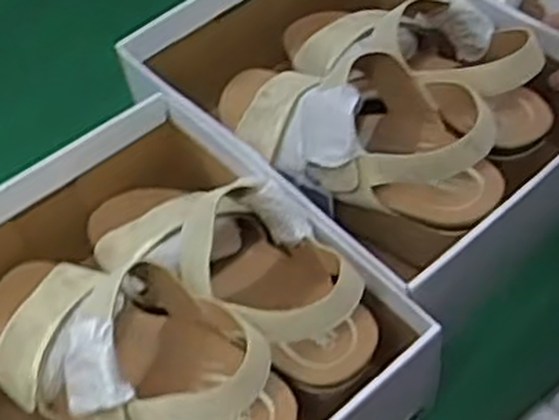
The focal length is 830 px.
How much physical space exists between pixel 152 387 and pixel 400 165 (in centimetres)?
19.4

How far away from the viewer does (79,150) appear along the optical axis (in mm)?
567

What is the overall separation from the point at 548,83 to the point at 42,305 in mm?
373

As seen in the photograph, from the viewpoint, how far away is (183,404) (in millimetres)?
414

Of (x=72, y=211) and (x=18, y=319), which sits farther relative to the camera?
(x=72, y=211)

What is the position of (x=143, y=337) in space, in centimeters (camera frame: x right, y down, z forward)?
(-8.5, 7.9, 52.6)

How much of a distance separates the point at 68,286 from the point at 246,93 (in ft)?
0.689

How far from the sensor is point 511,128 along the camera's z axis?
1.852 feet

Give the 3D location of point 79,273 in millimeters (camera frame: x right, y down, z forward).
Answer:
(-130, 41, 551)

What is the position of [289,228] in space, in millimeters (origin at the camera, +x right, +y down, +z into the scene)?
(6, 11, 499)

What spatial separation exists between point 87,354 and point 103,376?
0.047 ft

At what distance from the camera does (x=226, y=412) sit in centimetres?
41.5

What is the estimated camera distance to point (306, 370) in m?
0.462

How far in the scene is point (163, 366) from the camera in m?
0.481

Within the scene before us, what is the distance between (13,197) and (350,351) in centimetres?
24.9

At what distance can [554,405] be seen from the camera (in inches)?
19.68

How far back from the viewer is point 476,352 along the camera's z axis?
0.548m

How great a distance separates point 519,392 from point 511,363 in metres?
0.020

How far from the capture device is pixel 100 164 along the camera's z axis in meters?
0.584

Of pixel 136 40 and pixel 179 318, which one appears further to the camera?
pixel 136 40

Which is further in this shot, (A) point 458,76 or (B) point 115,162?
(B) point 115,162
